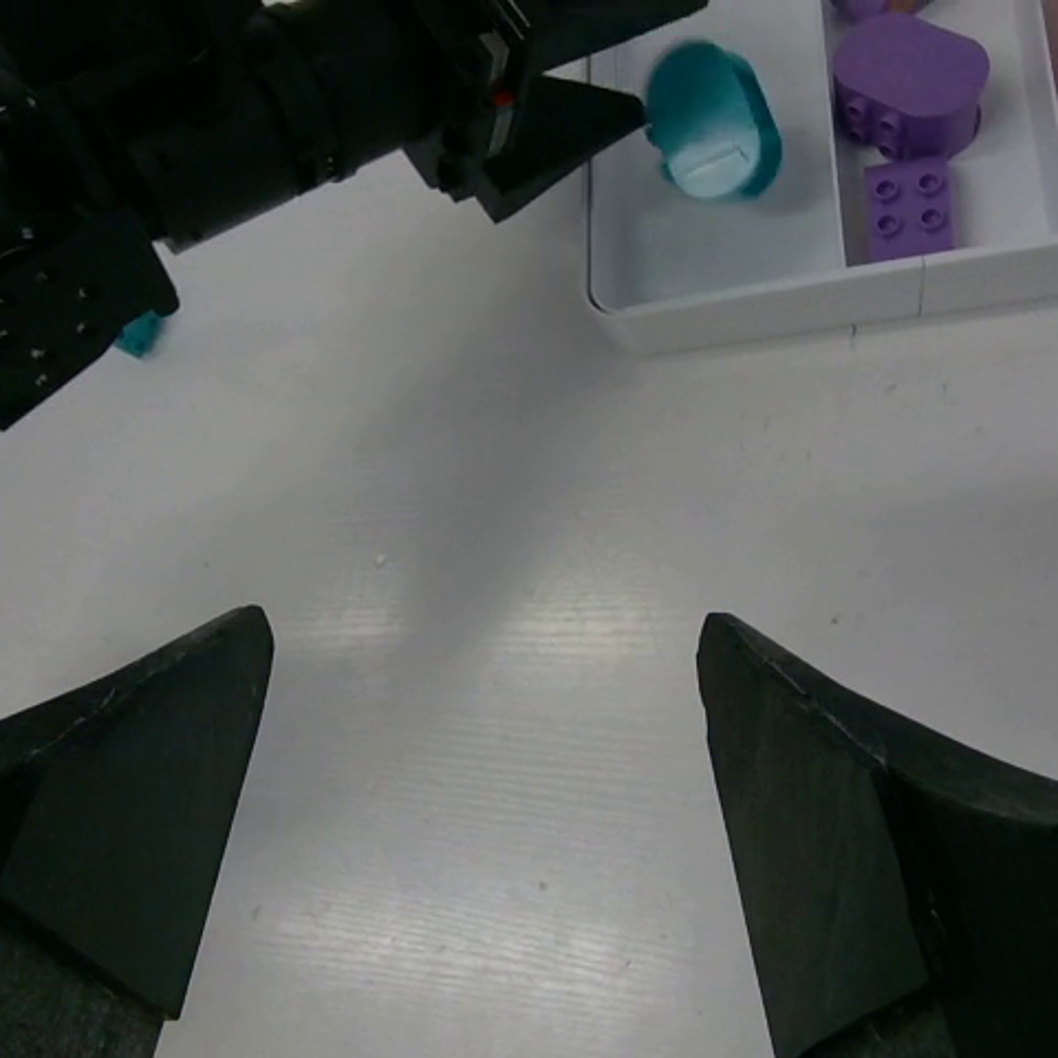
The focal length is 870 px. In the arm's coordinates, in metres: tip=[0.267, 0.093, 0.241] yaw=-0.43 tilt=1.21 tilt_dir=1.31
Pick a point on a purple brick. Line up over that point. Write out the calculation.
Purple brick: at (907, 78)
Where the gripper would land: (730, 723)
Error right in the image: about 0.097 m
Error up in the image: about 0.251 m
Image right, in the arm's axes = (cos(yaw), sin(yaw)) = (cos(-0.43), sin(-0.43)) = (0.909, -0.417)
Image up, in the arm's axes = (-sin(yaw), cos(yaw)) = (0.417, 0.909)
Move = error right * image right + error up * image up = 0.097 * (0.909, -0.417) + 0.251 * (0.417, 0.909) = (0.193, 0.188) m
New position = tip + move = (0.267, 0.093) + (0.193, 0.188) = (0.460, 0.281) m
Distance to move = sqrt(0.193^2 + 0.188^2) = 0.269 m
Already lined up (within 0.02 m)? 0.269 >= 0.02, so no
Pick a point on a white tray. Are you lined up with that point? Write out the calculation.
White tray: at (686, 274)
Where the gripper would land: (730, 723)
Error right in the image: about -0.004 m
Error up in the image: about 0.203 m
Image right, in the arm's axes = (cos(yaw), sin(yaw)) = (cos(-0.43), sin(-0.43)) = (0.909, -0.417)
Image up, in the arm's axes = (-sin(yaw), cos(yaw)) = (0.417, 0.909)
Move = error right * image right + error up * image up = -0.004 * (0.909, -0.417) + 0.203 * (0.417, 0.909) = (0.081, 0.186) m
New position = tip + move = (0.267, 0.093) + (0.081, 0.186) = (0.348, 0.279) m
Distance to move = sqrt(0.081^2 + 0.186^2) = 0.203 m
Lined up (within 0.02 m)? 0.203 >= 0.02, so no
